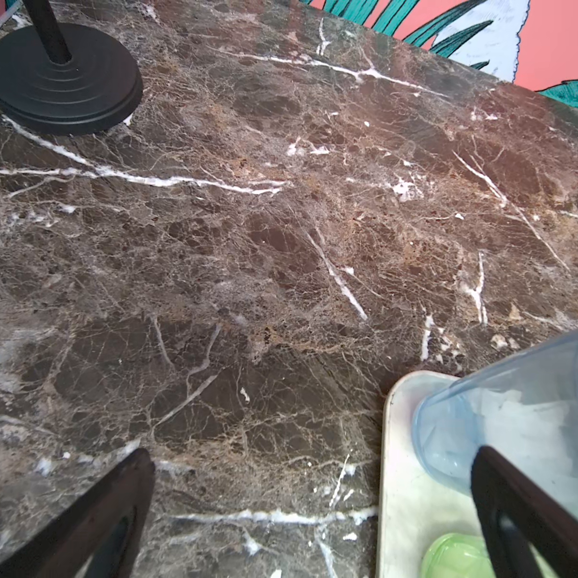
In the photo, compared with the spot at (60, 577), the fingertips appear higher.
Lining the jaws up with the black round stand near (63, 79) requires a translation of 7.7 in to the left and 4.1 in up.
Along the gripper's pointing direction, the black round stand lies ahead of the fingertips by 9.7 in.
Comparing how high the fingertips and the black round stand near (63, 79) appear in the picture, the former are lower.
